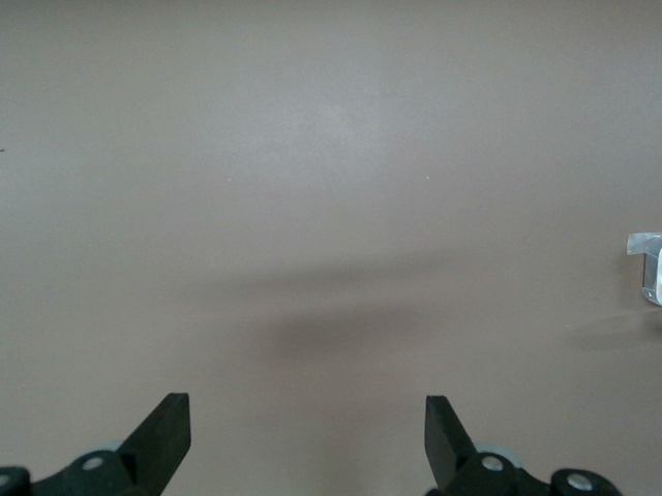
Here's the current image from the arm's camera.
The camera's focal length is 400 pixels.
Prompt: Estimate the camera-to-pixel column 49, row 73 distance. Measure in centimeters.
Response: 53.2cm.

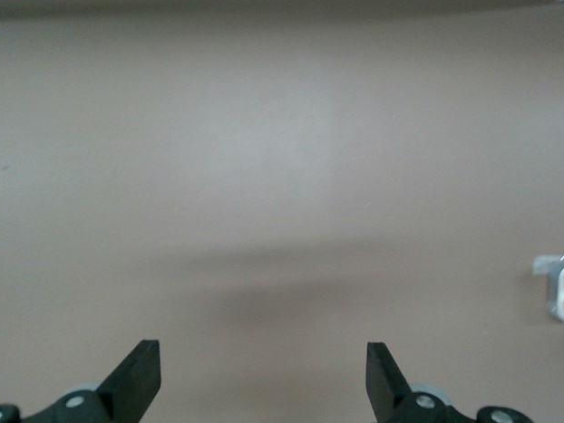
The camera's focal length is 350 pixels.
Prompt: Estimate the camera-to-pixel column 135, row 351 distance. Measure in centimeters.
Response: 13.8cm.

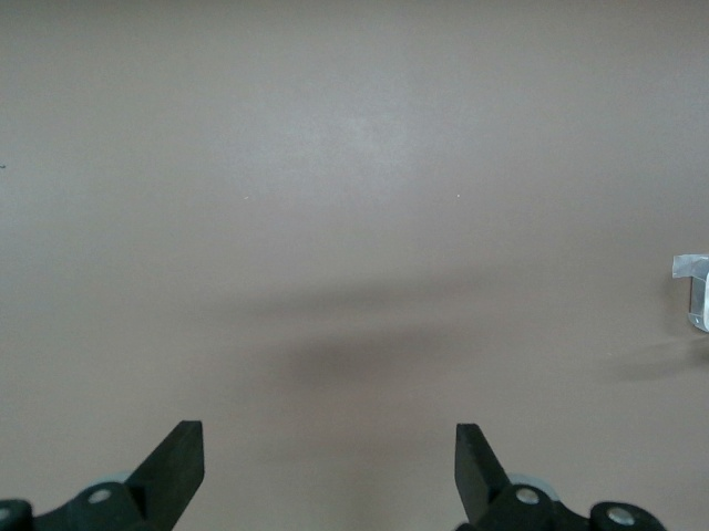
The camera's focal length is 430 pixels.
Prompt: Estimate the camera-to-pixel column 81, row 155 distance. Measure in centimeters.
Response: 54.8cm.

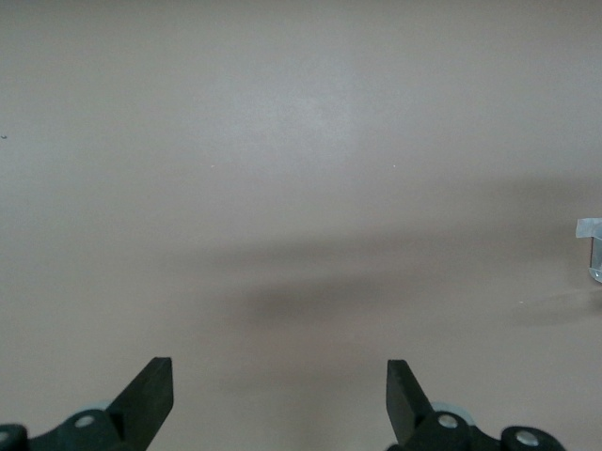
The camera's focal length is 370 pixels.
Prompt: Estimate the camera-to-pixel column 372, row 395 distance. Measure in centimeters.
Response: 61.6cm.

